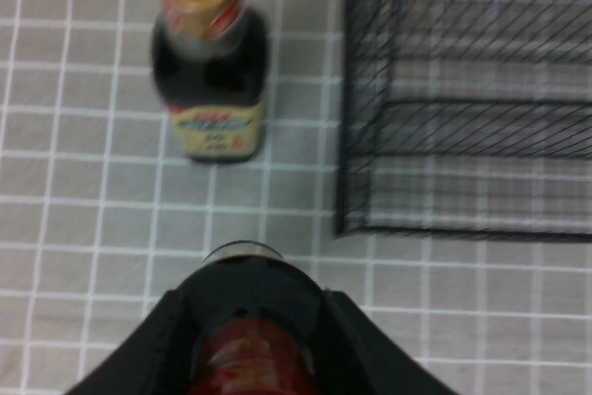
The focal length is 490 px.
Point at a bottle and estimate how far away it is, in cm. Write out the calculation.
Position in the image: (210, 55)
Edges: (154, 81), (264, 81)
Apparent size = 264 − 154 = 110 px
Actual size ≈ 6.1 cm
Distance = focal length × actual size / apparent size = 490 × 6.1 / 110 = 27.2 cm
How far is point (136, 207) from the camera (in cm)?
44.4
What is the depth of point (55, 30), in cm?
46.9
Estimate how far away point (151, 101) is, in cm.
45.8
